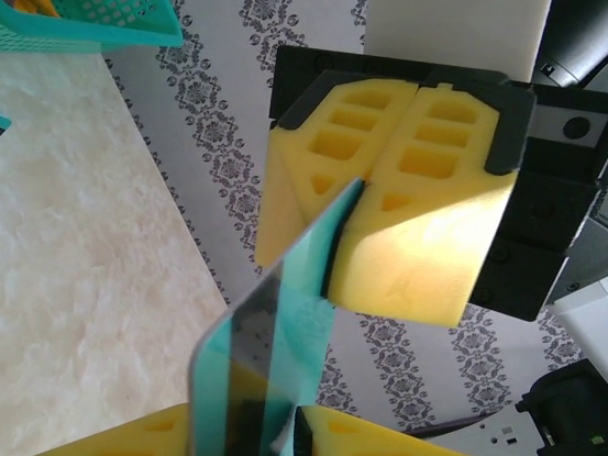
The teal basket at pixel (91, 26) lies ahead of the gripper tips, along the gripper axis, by 298 mm.
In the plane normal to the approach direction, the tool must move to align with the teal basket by 121 mm to the left and 93 mm up.
